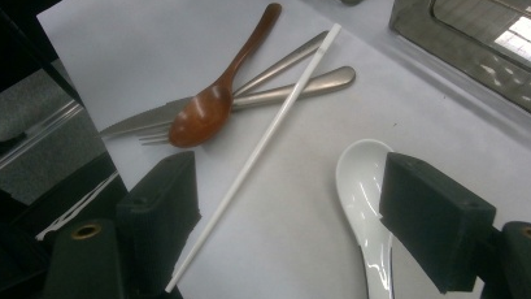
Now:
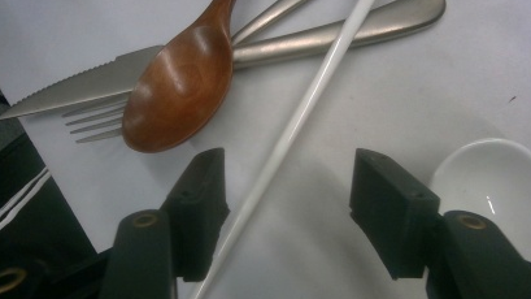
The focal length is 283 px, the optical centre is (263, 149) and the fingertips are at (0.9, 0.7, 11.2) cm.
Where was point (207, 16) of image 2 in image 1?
[219, 80]
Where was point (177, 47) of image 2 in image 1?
[202, 96]
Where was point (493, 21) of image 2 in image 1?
[384, 83]
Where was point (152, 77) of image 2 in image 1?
[188, 110]
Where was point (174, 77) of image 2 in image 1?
[199, 111]
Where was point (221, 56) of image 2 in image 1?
[225, 101]
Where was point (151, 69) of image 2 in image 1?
[188, 106]
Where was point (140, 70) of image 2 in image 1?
[180, 110]
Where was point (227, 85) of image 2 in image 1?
[227, 116]
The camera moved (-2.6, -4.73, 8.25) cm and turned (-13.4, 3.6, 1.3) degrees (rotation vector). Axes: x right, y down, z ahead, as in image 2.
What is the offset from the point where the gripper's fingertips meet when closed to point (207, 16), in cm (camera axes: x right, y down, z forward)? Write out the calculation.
Match in image 1: (219, 80)
Lens distortion: small, but there's too little parallax to triangulate reliably
Estimated depth: about 13.1 cm
Right of the camera = (x - centre x) * depth / focal length = (207 - 263) * 13.1 / 283 = -2.6 cm
Down from the camera = (y - centre y) * depth / focal length = (16 - 149) * 13.1 / 283 = -6.2 cm
Offset = (right, down, depth) - fingertips = (-2.6, -6.2, 13.1) - (0.9, 0.7, 11.2) = (-3.5, -6.9, 1.9) cm
Between the fingers? no
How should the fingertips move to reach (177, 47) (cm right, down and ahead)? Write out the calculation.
Match in image 1: (202, 96)
Lens distortion: small
Corrected for the turn = (202, 96) rotated by (13.4, -3.6, -1.3) degrees = (175, 23)
Parallax in y = 23 - 47 = -24 px
Pixels from centre = 23 - 149 = -126 px
Depth = (focal length * move down - pixels from centre * move ahead) / parallax = (283 * (-4.73) - (-126) * 8.25) / (-24) = (-1338.59 - (-1039.5)) / (-24) = -299.09 / (-24) = 12.5 cm
Right of the camera = (x - centre x) * depth / focal length = (177 - 263) * 12.5 / 283 = -3.8 cm
Down from the camera = (y - centre y) * depth / focal length = (47 - 149) * 12.5 / 283 = -4.5 cm
Offset = (right, down, depth) - fingertips = (-3.8, -4.5, 12.5) - (0.9, 0.7, 11.2) = (-4.7, -5.2, 1.3) cm
Between the fingers? no
